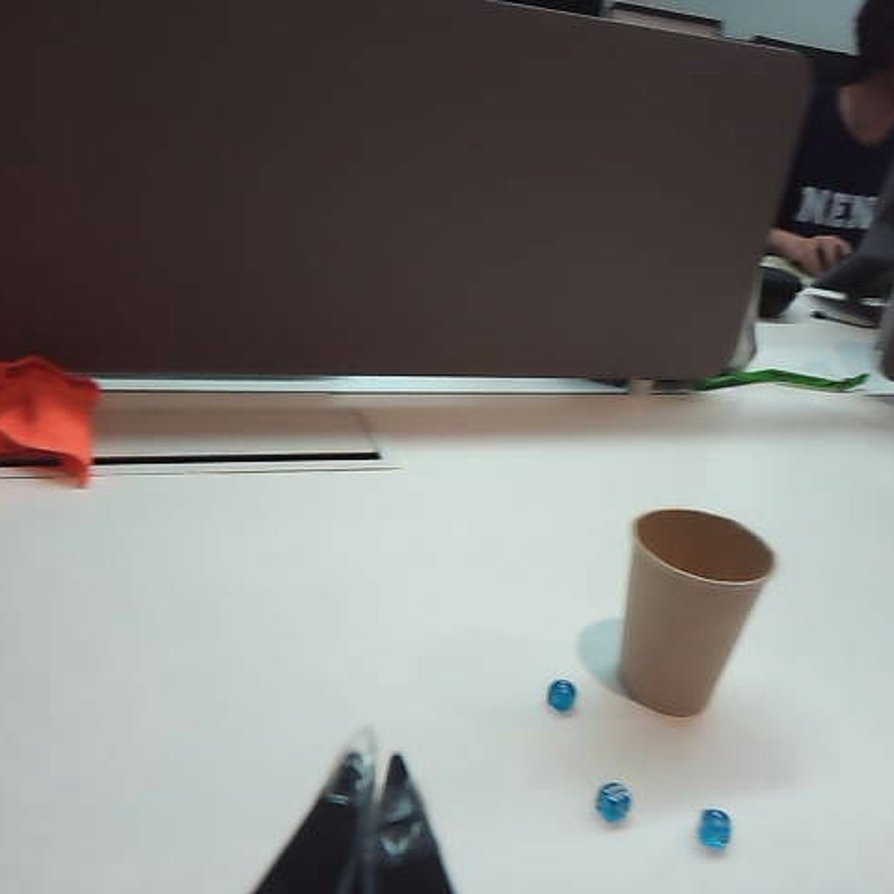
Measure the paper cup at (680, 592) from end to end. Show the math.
True span ≈ 10.7 cm
Endpoints: (632, 693), (717, 517)
Apparent span = √((717 − 632)² + (693 − 517)²) = 195 px
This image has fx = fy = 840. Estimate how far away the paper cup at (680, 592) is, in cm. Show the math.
Depth = focal length × true span ÷ apparent span = 840 × 10.7 ÷ 195 = 46.1 cm
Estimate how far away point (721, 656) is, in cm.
43.7
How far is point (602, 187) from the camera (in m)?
0.757
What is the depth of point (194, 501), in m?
0.583
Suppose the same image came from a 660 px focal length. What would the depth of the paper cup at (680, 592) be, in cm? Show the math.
Depth = focal length × true span ÷ apparent span = 660 × 10.7 ÷ 195 = 36.2 cm
